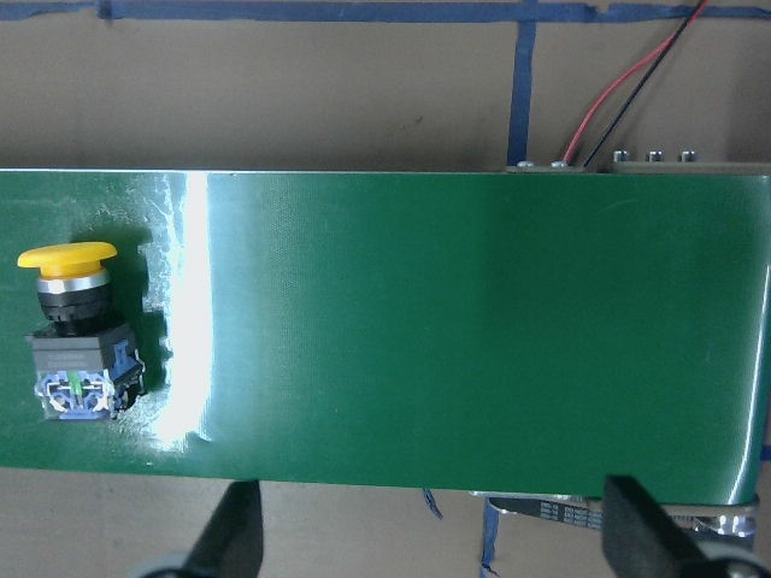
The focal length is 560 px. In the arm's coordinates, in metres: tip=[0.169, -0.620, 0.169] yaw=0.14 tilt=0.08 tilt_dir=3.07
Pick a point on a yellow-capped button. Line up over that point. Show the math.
Yellow-capped button: at (74, 259)
Spot straight below the gripper: (431, 391)
Gap right in the picture ≈ -0.156 m
Gap up in the picture ≈ 0.066 m
Picture right, in the arm's axes = (cos(yaw), sin(yaw)) = (cos(0.14), sin(0.14)) = (0.990, 0.140)
Picture up, in the arm's axes = (-sin(yaw), cos(yaw)) = (-0.140, 0.990)
Move = gap right × picture right + gap up × picture up = -0.156 × (0.990, 0.140) + 0.066 × (-0.140, 0.990) = (-0.164, 0.044) m
Goal = tip + move = (0.169, -0.620) + (-0.164, 0.044) = (0.005, -0.576) m
Length of the move = √((-0.164)² + 0.044²) = 0.170 m
Lined up before moving (within 0.02 m)? 0.170 ≥ 0.02, so no
